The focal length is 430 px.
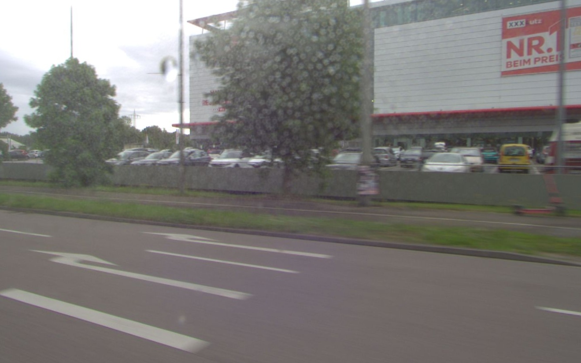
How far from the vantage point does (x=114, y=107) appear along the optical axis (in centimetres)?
2263

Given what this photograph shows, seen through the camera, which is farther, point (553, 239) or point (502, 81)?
point (502, 81)

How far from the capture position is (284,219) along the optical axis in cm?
1035

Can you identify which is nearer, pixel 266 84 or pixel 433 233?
pixel 433 233

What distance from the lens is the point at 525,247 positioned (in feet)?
26.6

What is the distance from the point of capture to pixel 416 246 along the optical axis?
8367mm

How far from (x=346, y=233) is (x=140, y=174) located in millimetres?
21498

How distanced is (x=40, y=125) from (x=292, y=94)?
44.0ft

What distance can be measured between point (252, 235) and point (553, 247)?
565 cm

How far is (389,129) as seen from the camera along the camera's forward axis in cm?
7305

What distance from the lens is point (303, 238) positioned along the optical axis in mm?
9423

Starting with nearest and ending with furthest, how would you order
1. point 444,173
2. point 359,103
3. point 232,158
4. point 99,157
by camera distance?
point 359,103 < point 444,173 < point 99,157 < point 232,158

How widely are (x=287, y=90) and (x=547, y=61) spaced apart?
59615 millimetres

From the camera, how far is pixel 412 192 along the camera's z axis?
2005 cm

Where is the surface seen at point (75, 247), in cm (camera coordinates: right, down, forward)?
(-401, 119, 774)

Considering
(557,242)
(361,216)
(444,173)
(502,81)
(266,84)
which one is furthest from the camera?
(502,81)

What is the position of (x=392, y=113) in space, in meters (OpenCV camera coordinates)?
(15.23, -9.89, 66.99)

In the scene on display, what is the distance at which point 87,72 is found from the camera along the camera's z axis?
2152 centimetres

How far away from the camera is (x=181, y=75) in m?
17.4

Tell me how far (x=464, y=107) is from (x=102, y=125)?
5893 cm

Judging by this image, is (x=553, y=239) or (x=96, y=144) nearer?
(x=553, y=239)

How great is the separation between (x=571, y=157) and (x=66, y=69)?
2309 cm

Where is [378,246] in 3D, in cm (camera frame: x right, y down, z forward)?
(168, 119, 864)
